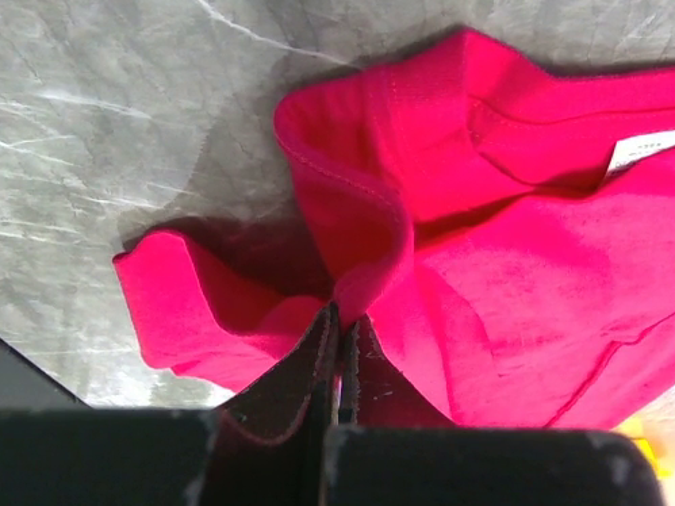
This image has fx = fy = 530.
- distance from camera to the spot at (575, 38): 14 cm
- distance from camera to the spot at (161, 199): 18 cm
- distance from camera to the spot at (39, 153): 16 cm
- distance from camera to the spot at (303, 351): 11 cm
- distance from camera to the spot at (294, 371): 10 cm
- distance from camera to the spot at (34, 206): 18 cm
